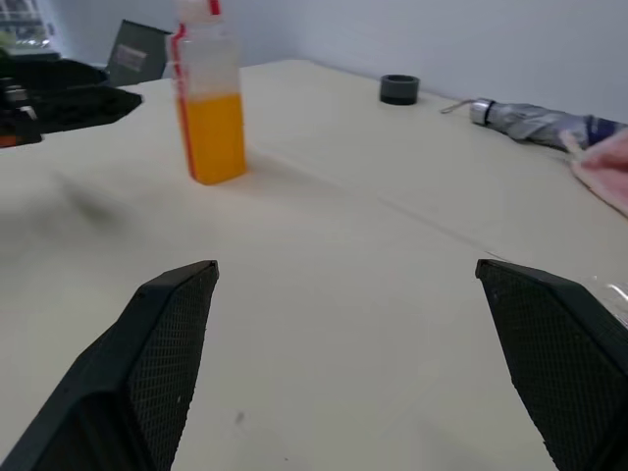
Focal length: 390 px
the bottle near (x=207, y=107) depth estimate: 14 inches
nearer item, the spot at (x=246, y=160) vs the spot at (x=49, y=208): the spot at (x=49, y=208)
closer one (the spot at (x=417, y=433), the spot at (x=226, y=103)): the spot at (x=417, y=433)
